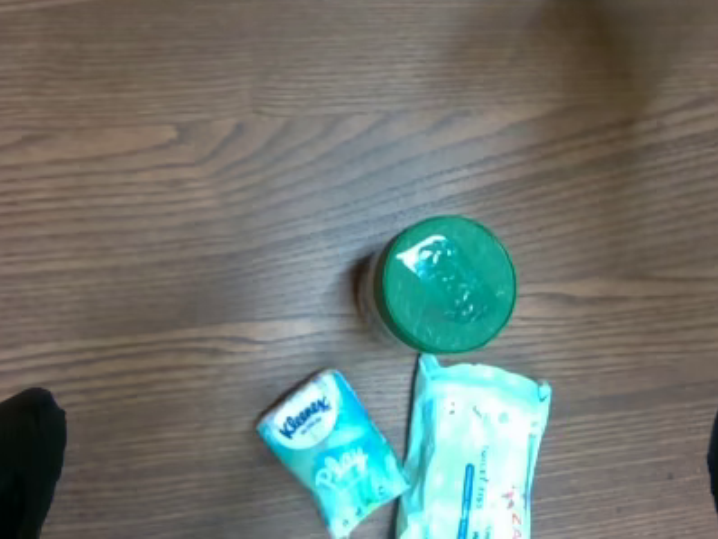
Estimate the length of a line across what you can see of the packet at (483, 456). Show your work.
Physical size ≈ 6.9 cm
Endpoints: (408, 446), (535, 464)
Size in the image = √((535 - 408)² + (464 - 446)²) = 128 px
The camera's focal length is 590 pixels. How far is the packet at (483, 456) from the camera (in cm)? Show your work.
Distance = focal length · physical size / size in the image = 590 · 6.9 / 128 = 31.8 cm
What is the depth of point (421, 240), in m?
0.272
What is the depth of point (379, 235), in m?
0.360
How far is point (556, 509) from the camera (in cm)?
34.4
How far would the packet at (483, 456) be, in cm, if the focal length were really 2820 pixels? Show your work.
Distance = focal length · physical size / size in the image = 2820 · 6.9 / 128 = 152.0 cm
